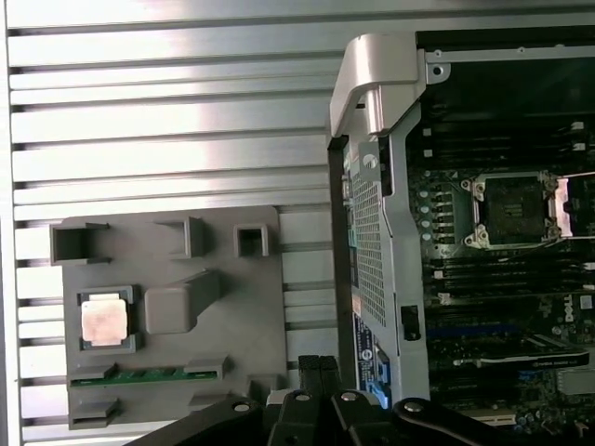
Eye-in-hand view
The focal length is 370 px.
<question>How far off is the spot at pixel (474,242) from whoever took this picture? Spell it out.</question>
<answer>Thirty-six centimetres.</answer>
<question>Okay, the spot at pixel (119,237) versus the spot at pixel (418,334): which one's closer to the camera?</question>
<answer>The spot at pixel (418,334).</answer>
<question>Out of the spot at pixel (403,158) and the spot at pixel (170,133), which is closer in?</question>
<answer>The spot at pixel (403,158).</answer>
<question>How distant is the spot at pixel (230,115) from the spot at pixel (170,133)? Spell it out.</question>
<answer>Six centimetres.</answer>
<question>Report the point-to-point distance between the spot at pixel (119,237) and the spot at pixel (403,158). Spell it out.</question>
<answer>Twenty-nine centimetres.</answer>
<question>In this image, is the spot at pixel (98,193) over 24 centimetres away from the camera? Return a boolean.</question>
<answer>True</answer>
